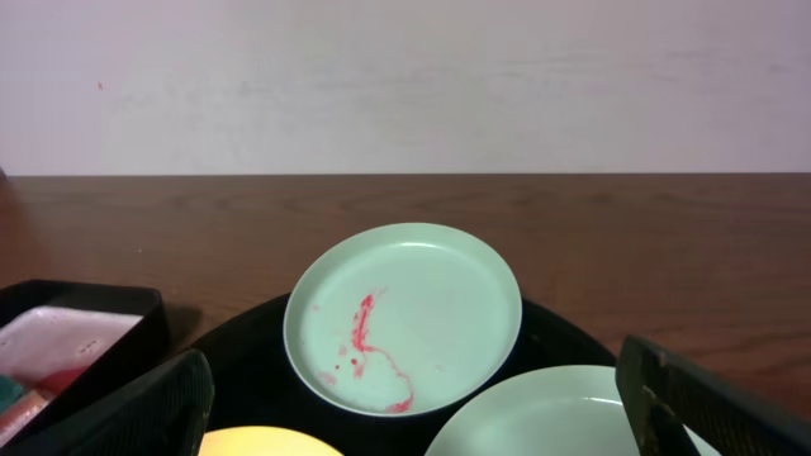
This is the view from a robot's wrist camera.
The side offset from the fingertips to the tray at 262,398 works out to 0.099 m to the left.
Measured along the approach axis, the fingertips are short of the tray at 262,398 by 0.141 m.
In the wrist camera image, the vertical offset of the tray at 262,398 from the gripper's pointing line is 0.160 m down.
